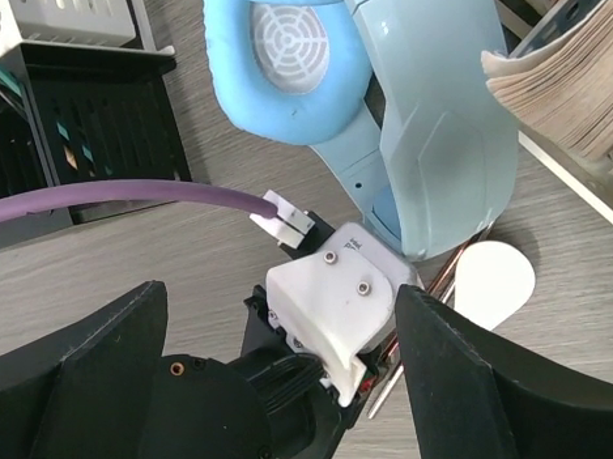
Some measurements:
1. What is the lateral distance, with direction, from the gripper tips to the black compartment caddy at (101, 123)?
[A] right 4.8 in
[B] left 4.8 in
[B]
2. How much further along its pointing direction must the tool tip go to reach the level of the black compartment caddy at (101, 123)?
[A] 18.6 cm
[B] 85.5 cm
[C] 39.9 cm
[A]
